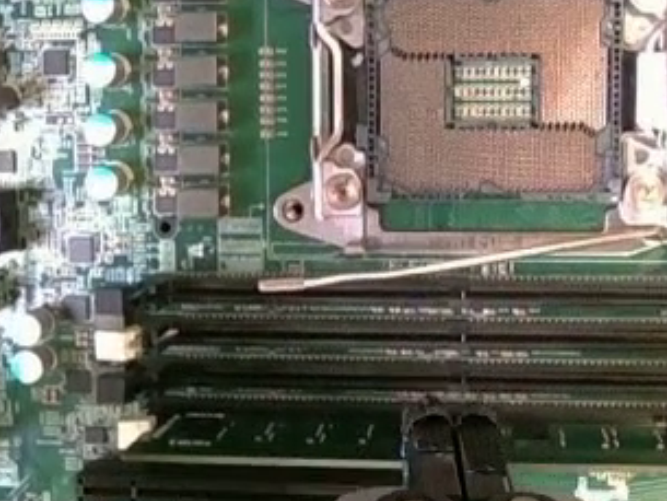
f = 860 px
The camera sees the ram near column 322, row 436 at a depth of 197mm.
Measured from the camera, the open CPU socket near column 493, row 92 is 196mm away.
Seen from the camera, point column 320, row 292 lies at a depth of 206mm.
